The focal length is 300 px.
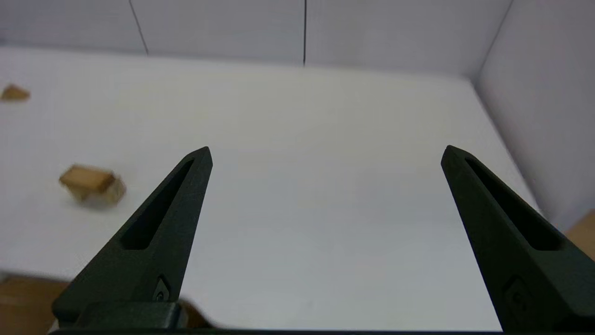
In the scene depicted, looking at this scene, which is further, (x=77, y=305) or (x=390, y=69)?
(x=390, y=69)

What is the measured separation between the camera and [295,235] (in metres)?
0.371

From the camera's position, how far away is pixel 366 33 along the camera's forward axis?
2.124 feet

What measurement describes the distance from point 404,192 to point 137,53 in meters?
0.748

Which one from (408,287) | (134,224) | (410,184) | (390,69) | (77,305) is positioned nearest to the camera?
(77,305)

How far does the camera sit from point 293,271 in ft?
1.104

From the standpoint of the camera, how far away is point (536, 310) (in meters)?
0.073

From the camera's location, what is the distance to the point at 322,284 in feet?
1.068

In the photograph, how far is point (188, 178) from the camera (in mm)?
103

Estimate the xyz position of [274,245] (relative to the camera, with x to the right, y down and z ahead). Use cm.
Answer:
(-2.9, 9.1, 36.0)

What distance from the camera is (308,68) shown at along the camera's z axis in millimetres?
710

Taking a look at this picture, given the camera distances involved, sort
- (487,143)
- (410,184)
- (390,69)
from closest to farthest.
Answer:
(410,184), (487,143), (390,69)

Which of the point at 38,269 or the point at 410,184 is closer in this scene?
the point at 38,269

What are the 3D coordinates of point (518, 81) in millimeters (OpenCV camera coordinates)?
(388, -155, 525)

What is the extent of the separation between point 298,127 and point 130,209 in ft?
0.959

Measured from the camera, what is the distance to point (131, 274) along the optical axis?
70mm

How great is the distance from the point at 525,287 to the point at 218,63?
756mm

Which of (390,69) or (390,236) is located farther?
(390,69)

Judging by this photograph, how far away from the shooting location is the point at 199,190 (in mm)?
111

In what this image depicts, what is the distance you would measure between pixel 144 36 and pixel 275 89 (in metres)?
0.380

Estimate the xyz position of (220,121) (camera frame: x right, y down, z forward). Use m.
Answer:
(-0.142, -0.088, 0.551)

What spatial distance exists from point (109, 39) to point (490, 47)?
2.941 ft

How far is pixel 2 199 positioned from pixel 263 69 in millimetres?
520
